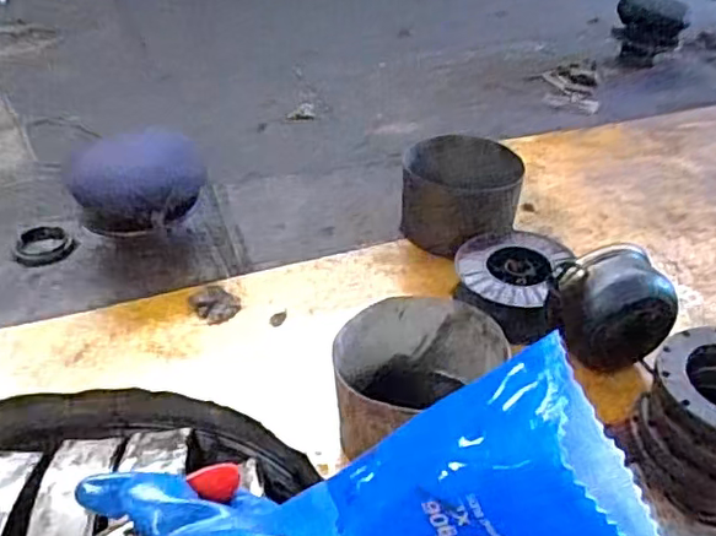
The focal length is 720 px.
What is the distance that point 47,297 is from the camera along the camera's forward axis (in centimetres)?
155.3

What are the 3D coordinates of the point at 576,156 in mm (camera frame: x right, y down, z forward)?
(640, -328, 2047)

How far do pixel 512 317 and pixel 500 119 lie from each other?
0.99 metres

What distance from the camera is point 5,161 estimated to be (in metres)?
1.90

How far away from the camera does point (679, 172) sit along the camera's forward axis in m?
1.96

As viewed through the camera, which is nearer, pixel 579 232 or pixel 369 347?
pixel 369 347

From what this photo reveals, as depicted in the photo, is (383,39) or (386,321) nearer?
(386,321)

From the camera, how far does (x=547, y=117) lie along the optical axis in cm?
222.3

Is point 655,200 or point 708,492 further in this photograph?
point 655,200

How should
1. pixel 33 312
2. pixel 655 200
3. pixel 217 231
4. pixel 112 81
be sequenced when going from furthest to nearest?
pixel 112 81 > pixel 655 200 > pixel 217 231 > pixel 33 312

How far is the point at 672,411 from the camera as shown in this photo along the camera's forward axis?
1.10m

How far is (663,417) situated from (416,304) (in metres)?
0.45

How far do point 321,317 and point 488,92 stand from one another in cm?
121.6

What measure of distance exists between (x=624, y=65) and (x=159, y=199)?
1705 millimetres

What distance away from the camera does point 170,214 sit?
1.56 m

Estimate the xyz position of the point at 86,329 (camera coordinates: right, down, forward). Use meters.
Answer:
(-0.524, 0.119, 1.450)

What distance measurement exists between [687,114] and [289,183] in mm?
1313

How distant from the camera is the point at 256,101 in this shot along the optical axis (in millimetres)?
2198

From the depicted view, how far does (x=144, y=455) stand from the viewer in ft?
2.33

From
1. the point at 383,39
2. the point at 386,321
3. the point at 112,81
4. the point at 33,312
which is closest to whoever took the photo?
the point at 386,321

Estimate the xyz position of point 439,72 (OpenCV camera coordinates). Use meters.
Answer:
(0.280, -0.674, 2.451)

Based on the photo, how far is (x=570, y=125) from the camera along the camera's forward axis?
86.12 inches

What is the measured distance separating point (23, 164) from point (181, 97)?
20.08 inches
